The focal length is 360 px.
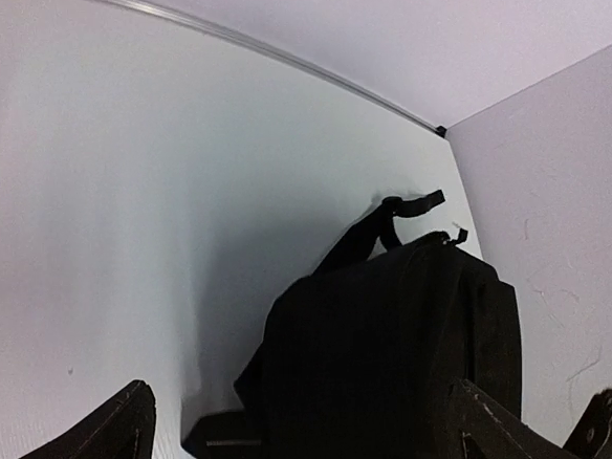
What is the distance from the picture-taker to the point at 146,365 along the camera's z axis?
0.244m

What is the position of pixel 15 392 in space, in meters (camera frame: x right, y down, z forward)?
(-0.200, 0.114, 0.171)

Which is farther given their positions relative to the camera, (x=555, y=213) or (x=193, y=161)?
(x=555, y=213)

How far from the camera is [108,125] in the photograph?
28.1cm

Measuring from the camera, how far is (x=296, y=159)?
429mm

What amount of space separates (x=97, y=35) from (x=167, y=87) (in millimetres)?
101

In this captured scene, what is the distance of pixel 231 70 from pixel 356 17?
217 mm

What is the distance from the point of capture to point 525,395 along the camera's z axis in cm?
64.2

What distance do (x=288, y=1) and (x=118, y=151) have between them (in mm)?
313

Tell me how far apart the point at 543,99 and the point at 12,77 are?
92.9cm

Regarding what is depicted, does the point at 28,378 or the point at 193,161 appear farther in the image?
the point at 193,161

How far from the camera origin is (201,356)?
0.277 meters

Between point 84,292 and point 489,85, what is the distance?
81.0cm

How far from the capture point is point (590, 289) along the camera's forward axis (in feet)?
1.857

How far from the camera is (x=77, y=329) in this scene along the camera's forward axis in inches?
8.57

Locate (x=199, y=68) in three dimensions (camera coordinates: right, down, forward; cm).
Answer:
(-12.3, -18.6, 37.2)

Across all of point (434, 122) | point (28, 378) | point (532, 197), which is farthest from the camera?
point (434, 122)

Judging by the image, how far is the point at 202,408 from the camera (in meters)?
0.261

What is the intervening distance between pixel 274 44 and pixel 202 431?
507 mm

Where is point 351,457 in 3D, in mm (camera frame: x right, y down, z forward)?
(29, 146, 196)

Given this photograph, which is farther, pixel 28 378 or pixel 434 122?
pixel 434 122

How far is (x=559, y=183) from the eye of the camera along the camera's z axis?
634 mm

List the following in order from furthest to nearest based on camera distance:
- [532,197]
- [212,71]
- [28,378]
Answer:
[532,197] > [212,71] > [28,378]
